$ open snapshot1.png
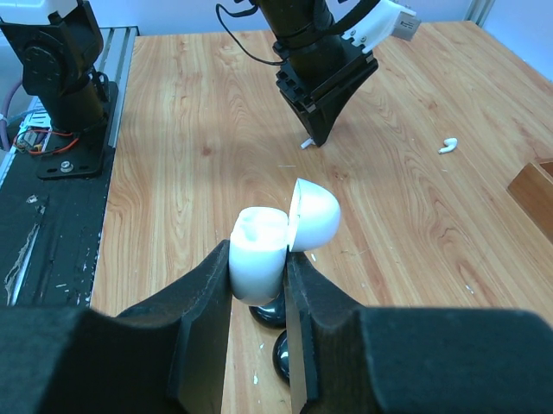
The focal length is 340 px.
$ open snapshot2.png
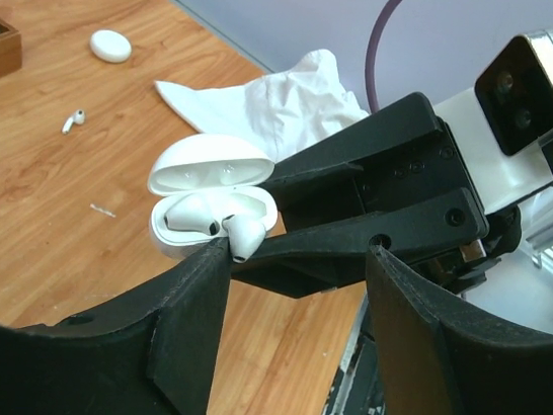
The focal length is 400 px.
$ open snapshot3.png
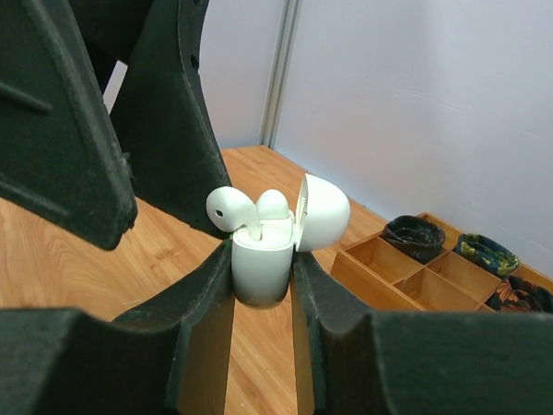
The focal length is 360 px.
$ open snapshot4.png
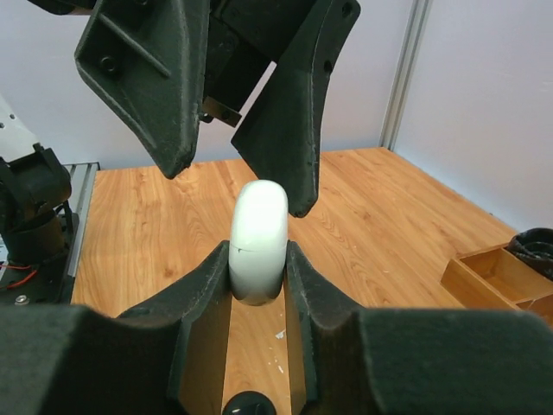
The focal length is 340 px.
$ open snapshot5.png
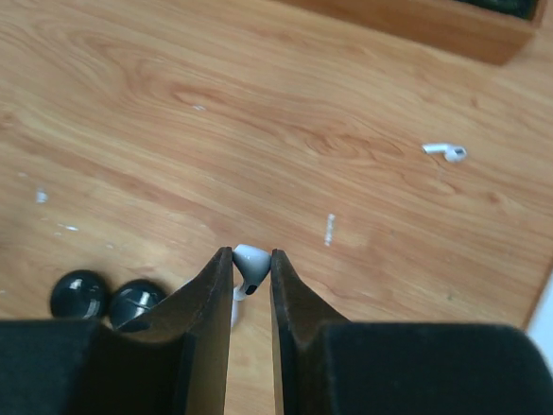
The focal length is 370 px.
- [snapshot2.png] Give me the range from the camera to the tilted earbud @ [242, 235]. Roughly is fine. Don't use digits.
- Six inches
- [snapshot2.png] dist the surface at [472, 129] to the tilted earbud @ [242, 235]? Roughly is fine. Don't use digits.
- Five inches
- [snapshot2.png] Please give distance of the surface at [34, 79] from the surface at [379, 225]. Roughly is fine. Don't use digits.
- Eighteen inches
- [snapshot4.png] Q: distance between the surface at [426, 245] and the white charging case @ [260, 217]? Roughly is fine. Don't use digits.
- Twenty inches
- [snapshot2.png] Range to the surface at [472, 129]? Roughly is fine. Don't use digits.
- Seven inches
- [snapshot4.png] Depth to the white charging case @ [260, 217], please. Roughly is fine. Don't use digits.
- Five inches
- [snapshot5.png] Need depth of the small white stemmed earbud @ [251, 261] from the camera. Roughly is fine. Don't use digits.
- Five inches
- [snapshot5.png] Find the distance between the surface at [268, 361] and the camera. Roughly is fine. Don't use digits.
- Eleven inches
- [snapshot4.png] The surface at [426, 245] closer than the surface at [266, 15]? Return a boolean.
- False
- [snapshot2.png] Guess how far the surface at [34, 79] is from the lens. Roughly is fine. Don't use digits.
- Eighteen inches
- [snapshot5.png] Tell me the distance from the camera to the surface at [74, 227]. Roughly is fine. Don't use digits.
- Twelve inches
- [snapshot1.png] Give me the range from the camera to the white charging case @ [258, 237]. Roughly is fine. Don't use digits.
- Five inches
